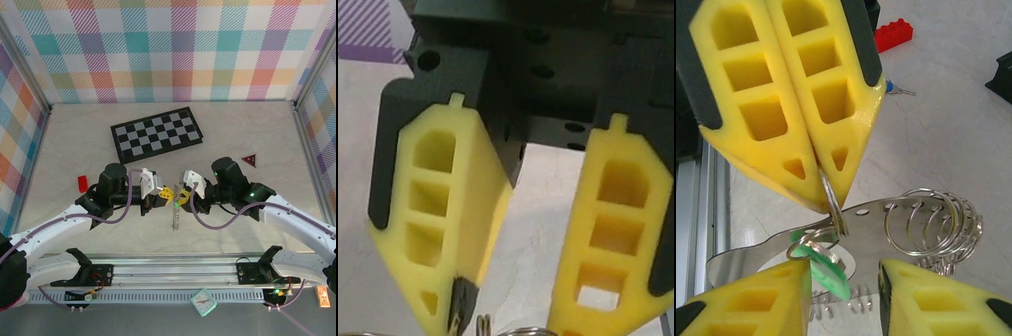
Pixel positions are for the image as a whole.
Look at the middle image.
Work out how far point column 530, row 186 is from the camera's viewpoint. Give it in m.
0.453

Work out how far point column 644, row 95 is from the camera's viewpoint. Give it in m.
0.104

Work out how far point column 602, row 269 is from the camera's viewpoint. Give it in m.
0.104

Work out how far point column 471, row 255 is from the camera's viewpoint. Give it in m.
0.123

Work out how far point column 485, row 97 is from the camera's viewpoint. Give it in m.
0.119

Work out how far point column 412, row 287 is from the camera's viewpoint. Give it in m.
0.114

